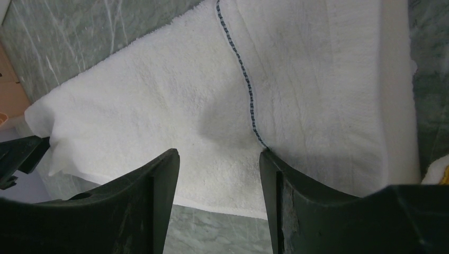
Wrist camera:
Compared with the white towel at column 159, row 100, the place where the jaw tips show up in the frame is lower.
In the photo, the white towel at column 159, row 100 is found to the left of the gripper.
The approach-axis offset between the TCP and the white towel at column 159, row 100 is 58mm.
